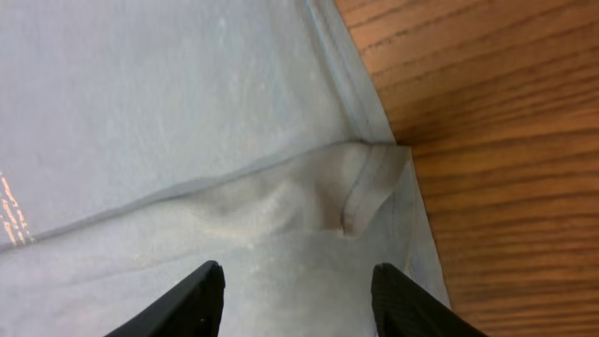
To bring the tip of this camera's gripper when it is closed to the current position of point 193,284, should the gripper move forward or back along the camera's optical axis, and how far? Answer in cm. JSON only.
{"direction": "back", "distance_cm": 2.0}

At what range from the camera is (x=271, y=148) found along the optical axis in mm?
153

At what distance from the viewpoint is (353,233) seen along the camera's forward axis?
15.3cm

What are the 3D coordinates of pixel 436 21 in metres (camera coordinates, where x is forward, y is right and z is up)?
(0.125, 0.058, 0.061)

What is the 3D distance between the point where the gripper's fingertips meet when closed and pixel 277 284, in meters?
0.08

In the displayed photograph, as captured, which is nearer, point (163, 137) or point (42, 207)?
point (163, 137)

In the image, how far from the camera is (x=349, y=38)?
13.5cm

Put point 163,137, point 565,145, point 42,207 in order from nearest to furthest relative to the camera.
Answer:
point 565,145, point 163,137, point 42,207

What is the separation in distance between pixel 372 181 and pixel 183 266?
0.399 feet

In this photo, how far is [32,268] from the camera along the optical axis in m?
0.21

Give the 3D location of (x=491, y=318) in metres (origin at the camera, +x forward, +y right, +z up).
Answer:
(0.145, 0.094, -0.073)

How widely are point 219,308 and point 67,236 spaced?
16.4cm

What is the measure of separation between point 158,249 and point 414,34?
179 mm

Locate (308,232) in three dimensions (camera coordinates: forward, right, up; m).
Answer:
(0.158, 0.006, -0.034)

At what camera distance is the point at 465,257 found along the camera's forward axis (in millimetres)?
142

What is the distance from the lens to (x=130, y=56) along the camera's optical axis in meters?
0.16

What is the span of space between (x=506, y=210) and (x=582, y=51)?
0.224ft

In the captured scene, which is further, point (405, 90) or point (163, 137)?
point (163, 137)

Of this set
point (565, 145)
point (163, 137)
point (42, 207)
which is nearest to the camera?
point (565, 145)

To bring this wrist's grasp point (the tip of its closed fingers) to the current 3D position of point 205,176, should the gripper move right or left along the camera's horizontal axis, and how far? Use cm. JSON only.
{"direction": "left", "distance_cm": 5.0}

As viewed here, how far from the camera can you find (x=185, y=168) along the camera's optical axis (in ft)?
0.55

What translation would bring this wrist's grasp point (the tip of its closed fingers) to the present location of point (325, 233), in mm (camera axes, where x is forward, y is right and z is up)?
(61, 15, 1)

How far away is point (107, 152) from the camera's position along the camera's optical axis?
17.7 cm

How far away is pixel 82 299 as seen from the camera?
207 mm

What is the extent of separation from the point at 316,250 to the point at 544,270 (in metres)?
0.10

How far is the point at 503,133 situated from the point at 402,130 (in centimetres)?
4.1

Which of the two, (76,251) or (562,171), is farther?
(76,251)
